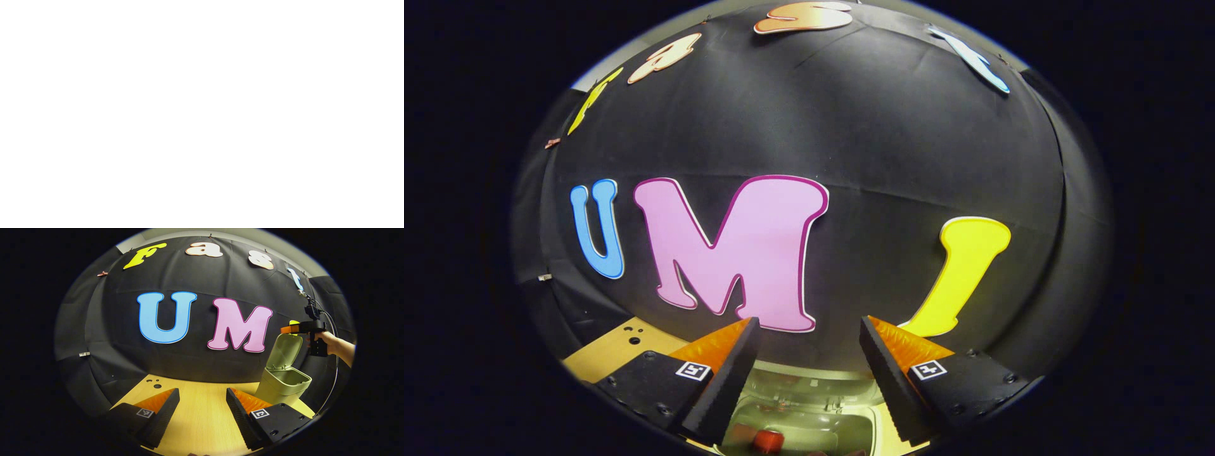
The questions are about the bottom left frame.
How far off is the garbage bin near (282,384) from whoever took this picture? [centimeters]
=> Roughly 23.4 centimeters from the viewpoint.
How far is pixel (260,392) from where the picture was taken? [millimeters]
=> Pixel (260,392) sits about 365 millimeters away.
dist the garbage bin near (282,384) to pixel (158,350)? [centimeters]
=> Looks like 62.4 centimeters.
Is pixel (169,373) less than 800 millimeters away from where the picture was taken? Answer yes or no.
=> Yes.
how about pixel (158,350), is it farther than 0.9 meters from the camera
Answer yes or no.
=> No.
